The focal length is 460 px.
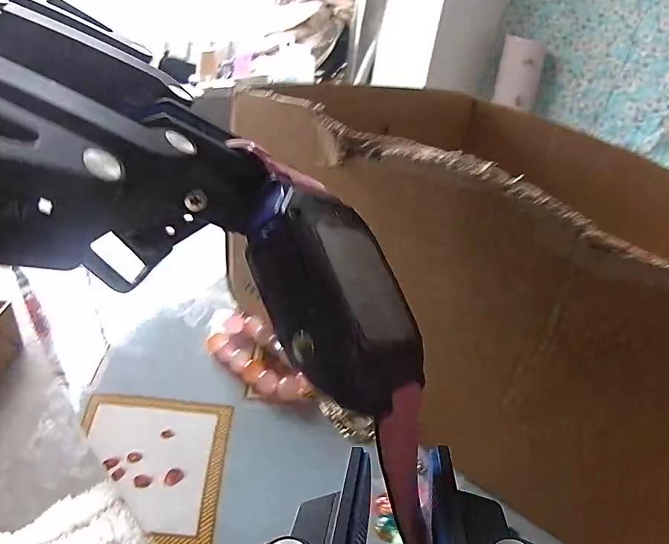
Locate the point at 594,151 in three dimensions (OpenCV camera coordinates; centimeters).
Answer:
(18.8, -9.8, 29.6)

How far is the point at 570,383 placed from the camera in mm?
125

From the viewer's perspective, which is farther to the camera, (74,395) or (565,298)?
(74,395)

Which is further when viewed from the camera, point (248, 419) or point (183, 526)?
point (248, 419)

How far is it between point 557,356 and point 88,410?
0.172 meters

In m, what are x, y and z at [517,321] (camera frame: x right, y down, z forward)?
(0.056, 0.014, 0.132)

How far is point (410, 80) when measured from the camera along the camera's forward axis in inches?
71.43

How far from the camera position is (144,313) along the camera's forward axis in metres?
0.214

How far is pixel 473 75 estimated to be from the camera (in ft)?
6.542

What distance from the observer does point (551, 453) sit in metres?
0.138

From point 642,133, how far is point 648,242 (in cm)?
191.8

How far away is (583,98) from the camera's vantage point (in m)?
1.821

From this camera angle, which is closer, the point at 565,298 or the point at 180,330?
the point at 565,298

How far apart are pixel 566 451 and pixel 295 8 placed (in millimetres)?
2277

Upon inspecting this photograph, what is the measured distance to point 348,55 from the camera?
1971 mm

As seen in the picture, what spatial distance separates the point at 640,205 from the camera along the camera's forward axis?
27.9 centimetres

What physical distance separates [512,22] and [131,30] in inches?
75.71

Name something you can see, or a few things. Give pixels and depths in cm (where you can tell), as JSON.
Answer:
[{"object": "box", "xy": [616, 339], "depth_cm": 10.8}, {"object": "orange-pink bead bracelet", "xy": [262, 362]}]
